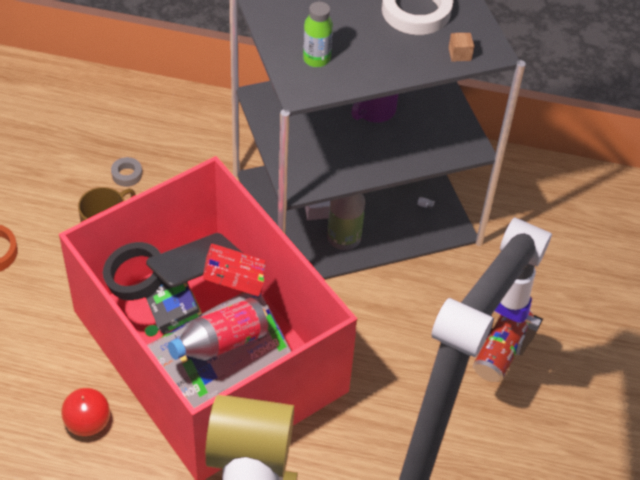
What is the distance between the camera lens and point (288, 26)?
199.6cm

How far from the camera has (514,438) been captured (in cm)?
208.8

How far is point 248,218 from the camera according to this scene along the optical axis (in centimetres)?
213.1

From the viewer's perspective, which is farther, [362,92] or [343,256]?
[343,256]

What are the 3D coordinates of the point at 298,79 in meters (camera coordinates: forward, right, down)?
(1.926, -0.033, -0.244)

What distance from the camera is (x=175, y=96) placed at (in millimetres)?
2526

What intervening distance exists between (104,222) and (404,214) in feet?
1.913

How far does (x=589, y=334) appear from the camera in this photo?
2220 millimetres

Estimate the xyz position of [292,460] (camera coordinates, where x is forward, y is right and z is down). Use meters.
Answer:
(2.046, -0.044, 0.356)

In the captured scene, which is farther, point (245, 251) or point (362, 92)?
point (245, 251)

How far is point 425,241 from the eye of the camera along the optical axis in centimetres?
231.7

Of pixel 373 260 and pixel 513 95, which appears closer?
pixel 513 95

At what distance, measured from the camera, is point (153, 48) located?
8.211 ft

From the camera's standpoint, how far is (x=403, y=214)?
235.4 centimetres

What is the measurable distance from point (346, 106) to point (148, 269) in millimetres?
452

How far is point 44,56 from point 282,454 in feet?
4.525

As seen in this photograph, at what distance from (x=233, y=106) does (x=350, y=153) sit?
0.251 metres

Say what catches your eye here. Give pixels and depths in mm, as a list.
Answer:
- can [499, 349]: 2031 mm
- box [234, 270]: 2019 mm
